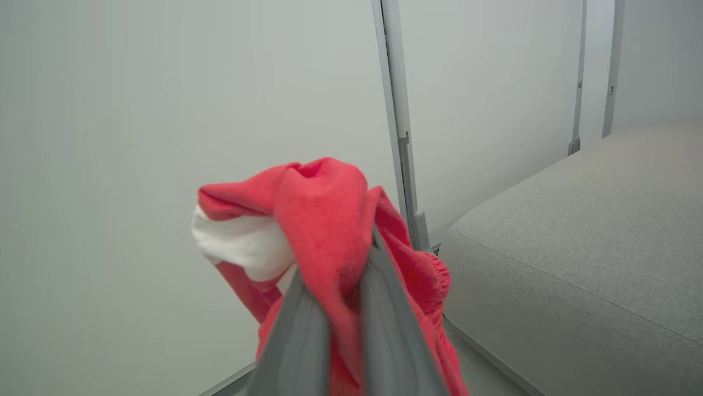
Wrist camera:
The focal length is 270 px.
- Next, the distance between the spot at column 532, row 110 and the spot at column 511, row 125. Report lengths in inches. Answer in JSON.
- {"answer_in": 5.9}
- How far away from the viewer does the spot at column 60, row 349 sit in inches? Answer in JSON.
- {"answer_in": 18.2}
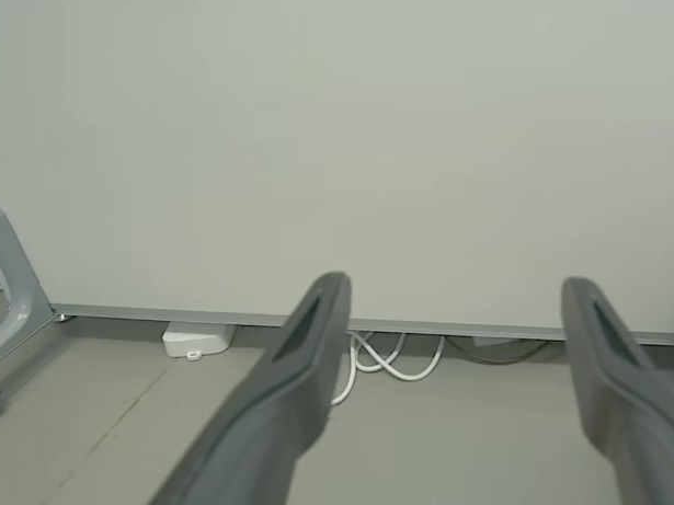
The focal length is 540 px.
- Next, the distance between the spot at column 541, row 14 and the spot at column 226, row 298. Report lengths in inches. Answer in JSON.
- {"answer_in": 22.0}
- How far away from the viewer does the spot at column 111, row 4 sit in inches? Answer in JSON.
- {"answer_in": 25.4}
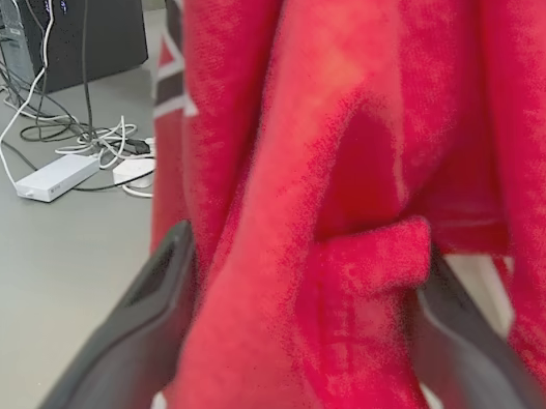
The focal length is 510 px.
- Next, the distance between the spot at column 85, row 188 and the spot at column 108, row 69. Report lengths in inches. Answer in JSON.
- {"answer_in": 38.8}
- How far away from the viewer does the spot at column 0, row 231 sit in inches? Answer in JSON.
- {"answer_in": 42.9}
